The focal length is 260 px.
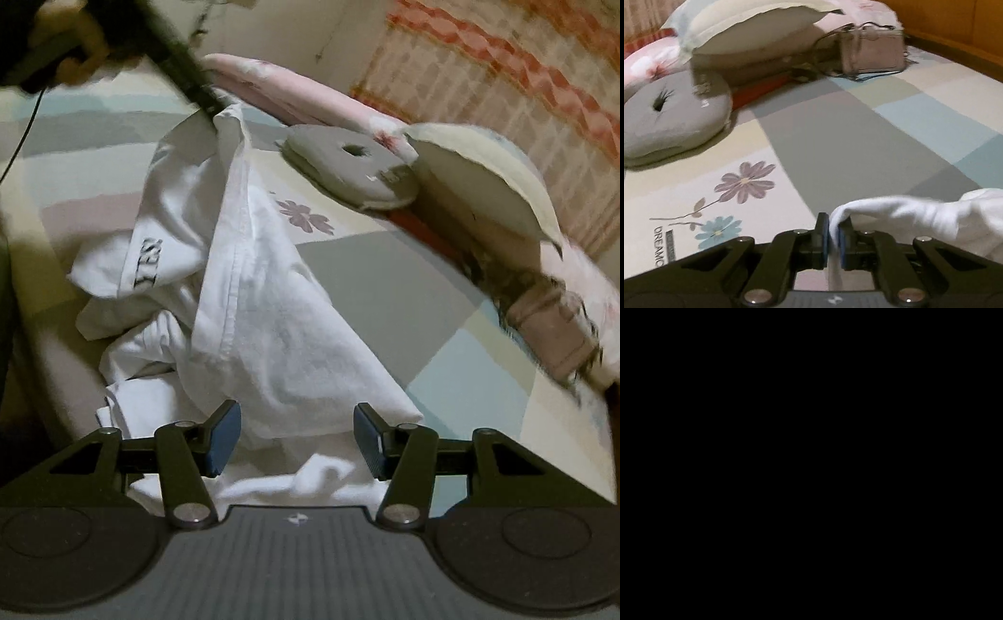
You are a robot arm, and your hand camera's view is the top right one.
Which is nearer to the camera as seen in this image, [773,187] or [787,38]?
[773,187]

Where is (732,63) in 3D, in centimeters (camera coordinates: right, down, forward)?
(-24.1, -26.3, 70.7)

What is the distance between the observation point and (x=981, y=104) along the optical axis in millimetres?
550

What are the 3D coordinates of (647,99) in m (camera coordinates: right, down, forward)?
(-0.432, -0.141, 0.569)

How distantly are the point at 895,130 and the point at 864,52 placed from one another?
345mm

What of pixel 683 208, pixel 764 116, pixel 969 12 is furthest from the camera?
pixel 969 12

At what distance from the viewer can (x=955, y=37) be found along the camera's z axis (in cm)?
79.7

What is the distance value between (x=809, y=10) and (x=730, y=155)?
0.422 m

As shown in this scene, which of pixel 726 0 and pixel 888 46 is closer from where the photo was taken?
pixel 726 0

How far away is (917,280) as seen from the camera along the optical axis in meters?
0.062

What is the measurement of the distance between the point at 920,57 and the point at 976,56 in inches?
8.35

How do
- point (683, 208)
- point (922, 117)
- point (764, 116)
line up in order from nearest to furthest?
point (683, 208) → point (922, 117) → point (764, 116)

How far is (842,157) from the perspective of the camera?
0.447 metres

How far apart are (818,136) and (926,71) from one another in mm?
469

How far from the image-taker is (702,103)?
557mm

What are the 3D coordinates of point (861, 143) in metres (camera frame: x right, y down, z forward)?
(0.088, -0.018, 0.474)

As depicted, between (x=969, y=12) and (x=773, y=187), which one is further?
(x=969, y=12)

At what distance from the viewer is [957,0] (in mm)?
723

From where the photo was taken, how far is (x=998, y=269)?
0.187 ft

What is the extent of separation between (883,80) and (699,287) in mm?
722

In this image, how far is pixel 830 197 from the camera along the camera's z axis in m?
0.378

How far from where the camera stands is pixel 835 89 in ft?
2.227

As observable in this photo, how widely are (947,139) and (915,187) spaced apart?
0.156m
